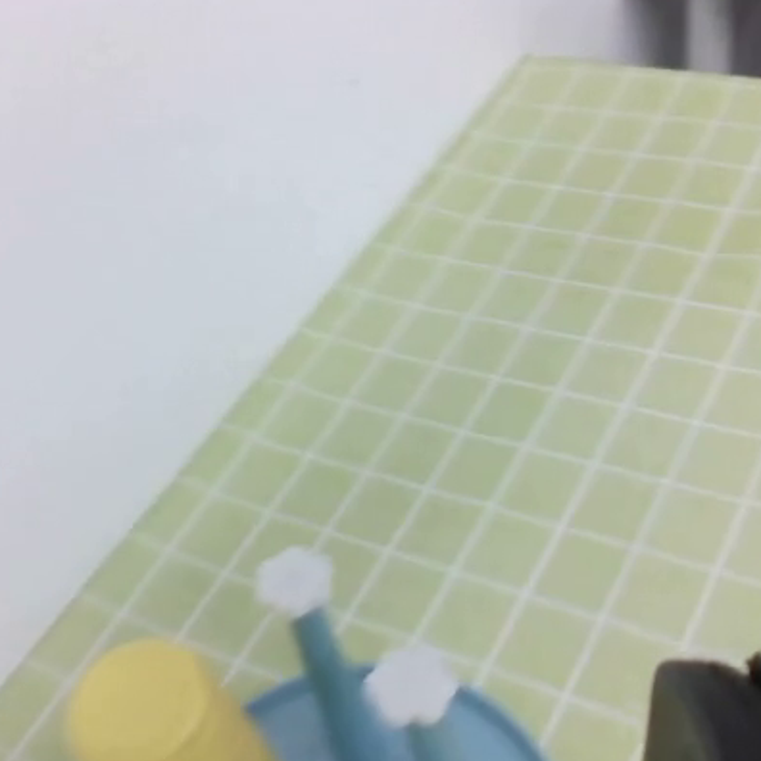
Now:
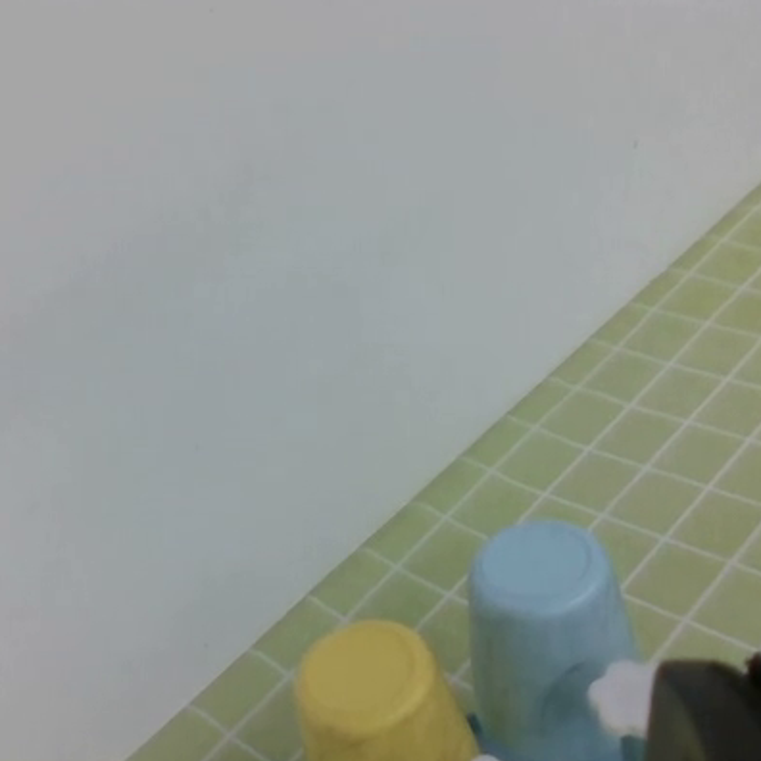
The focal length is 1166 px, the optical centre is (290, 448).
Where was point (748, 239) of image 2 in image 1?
[475, 172]
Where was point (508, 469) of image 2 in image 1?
[271, 432]
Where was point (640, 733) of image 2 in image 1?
[420, 723]
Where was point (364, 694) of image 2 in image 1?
[141, 723]
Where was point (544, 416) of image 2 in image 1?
[301, 372]
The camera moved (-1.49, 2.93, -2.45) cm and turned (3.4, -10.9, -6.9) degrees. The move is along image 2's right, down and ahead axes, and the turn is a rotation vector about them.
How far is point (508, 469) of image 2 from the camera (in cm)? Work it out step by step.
In image 1: (271, 432)
Lens distortion: small
With the camera's turn undone = (271, 432) rotated by (-3.4, 10.9, 6.9) degrees = (492, 513)
Parallax in y = 513 - 469 = 44 px
Pixels from centre = 513 - 448 = 65 px
Depth = (focal length × move down - pixels from centre × move ahead) / parallax = (1166 × 2.93 - 65 × (-2.45)) / 44 = (3416.38 - (-159.25)) / 44 = 3575.63 / 44 = 81.3 cm
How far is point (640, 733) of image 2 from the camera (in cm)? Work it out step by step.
In image 1: (420, 723)
Lens distortion: small
With the camera's turn undone = (420, 723) rotated by (-3.4, 10.9, 6.9) degrees = (615, 838)
Parallax in y = 838 - 733 = 105 px
Pixels from centre = 838 - 448 = 390 px
Depth = (focal length × move down - pixels from centre × move ahead) / parallax = (1166 × 2.93 - 390 × (-2.45)) / 105 = (3416.38 - (-955.5)) / 105 = 4371.88 / 105 = 41.6 cm
